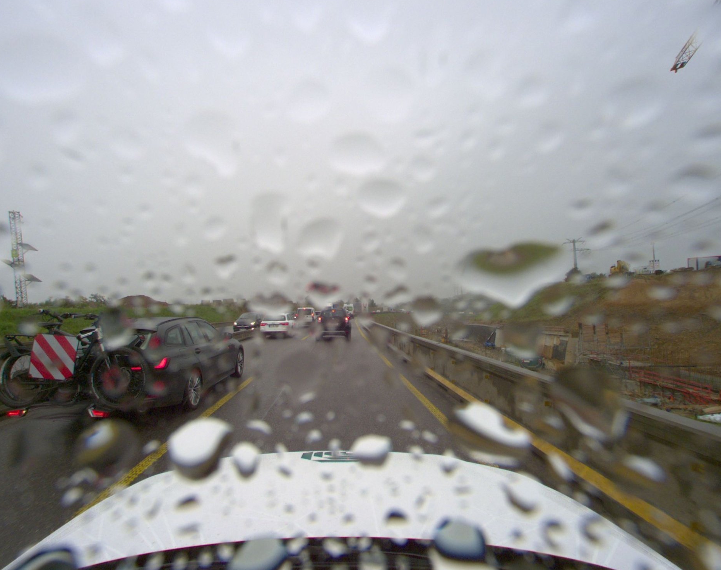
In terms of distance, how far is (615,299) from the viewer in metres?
70.5

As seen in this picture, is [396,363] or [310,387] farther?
[396,363]

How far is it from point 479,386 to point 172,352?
434 cm

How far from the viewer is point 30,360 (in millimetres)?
3615

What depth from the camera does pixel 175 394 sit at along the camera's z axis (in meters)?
4.58

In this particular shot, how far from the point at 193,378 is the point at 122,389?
1.05m

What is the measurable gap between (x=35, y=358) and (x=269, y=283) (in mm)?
16380

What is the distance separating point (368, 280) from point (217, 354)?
2293 inches

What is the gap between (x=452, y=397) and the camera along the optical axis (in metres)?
6.50

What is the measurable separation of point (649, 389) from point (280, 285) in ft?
55.4

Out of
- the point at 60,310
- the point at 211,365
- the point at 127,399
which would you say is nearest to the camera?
the point at 60,310

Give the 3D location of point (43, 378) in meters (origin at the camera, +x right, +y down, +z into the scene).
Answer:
(-3.35, 0.97, 3.61)

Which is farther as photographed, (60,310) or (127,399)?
(127,399)

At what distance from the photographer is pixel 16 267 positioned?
34941 mm

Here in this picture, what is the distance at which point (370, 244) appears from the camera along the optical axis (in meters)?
64.5

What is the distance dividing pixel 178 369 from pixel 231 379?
9.55ft

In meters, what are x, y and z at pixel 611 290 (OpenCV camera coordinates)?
(47.65, 1.28, 76.81)

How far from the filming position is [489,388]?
5.29 m

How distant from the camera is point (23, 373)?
3576 mm

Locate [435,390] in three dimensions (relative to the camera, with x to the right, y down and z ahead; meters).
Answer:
(1.36, 1.96, 7.04)

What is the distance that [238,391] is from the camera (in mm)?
6785

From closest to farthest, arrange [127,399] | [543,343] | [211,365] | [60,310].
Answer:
[60,310], [127,399], [211,365], [543,343]

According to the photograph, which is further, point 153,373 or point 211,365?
point 211,365
